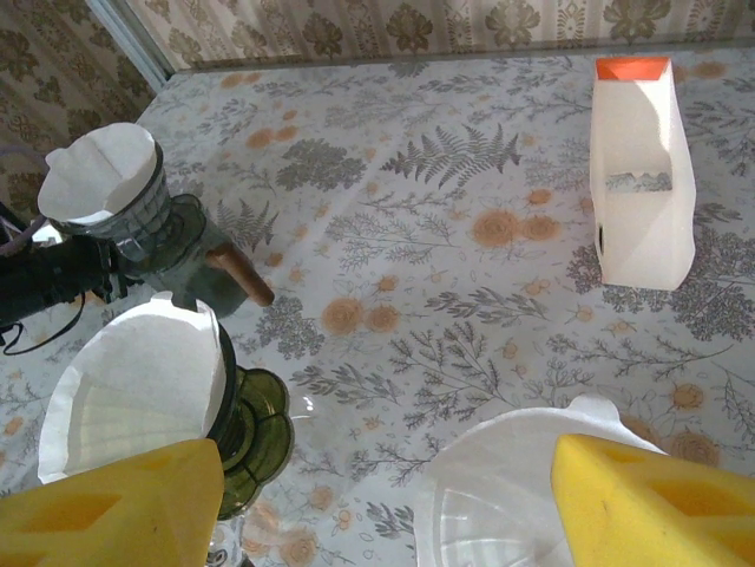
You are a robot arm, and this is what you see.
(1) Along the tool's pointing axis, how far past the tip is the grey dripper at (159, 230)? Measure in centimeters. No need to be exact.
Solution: About 31 centimeters.
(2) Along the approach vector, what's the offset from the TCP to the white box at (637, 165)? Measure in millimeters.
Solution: About 365 millimeters.
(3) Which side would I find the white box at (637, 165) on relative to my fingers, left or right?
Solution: Right.
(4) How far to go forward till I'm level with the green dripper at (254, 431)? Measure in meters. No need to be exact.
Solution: About 0.15 meters.
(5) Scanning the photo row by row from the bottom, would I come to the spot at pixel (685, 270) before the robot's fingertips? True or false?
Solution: False.
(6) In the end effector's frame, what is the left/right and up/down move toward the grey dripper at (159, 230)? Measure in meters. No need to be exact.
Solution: Left by 0.19 meters; down by 0.06 meters.
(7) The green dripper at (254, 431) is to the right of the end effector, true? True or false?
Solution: False.
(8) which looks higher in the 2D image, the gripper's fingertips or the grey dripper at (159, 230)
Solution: The grey dripper at (159, 230).
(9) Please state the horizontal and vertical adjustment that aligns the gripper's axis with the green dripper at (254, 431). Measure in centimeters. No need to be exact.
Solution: Left by 8 centimeters; down by 13 centimeters.
